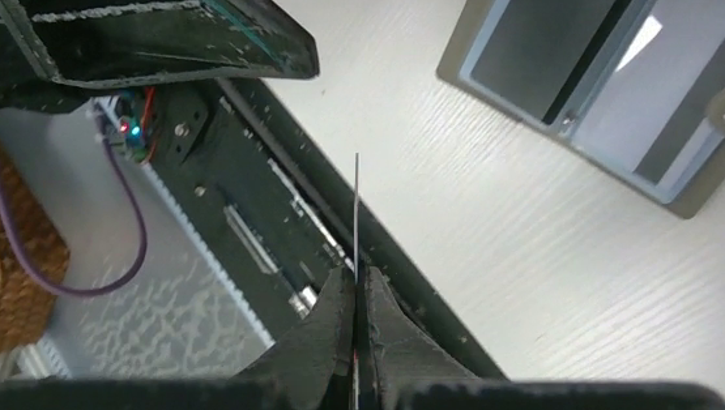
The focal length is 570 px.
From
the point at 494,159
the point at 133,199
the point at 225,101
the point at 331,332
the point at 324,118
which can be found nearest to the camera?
the point at 331,332

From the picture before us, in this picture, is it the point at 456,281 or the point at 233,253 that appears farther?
the point at 233,253

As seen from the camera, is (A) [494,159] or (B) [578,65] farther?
(A) [494,159]

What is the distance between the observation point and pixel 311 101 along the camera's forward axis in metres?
0.410

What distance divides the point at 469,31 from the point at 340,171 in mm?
138

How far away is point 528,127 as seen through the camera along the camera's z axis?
318mm

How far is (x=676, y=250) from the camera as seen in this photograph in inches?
11.43

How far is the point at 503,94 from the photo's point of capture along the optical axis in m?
0.316

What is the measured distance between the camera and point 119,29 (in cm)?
17.3

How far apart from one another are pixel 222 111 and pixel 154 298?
0.718 ft

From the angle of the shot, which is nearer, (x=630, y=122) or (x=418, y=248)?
(x=630, y=122)

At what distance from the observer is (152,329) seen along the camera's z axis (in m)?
0.577

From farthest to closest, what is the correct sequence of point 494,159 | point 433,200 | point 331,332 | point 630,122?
point 433,200 > point 494,159 > point 630,122 > point 331,332

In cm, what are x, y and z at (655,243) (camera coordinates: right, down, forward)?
(15.4, 2.0, 29.6)

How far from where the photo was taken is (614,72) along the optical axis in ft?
0.933

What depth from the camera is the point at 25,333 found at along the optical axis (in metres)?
0.684

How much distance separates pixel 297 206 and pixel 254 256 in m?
0.065

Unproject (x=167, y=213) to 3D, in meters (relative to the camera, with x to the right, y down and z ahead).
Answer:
(-0.182, 0.008, 0.526)

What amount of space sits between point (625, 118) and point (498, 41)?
0.257ft

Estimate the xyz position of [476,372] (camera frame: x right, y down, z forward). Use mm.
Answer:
(76, 112, 375)

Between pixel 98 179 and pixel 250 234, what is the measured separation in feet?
0.730

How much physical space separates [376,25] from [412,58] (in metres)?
0.034

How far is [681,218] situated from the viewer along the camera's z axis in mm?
285
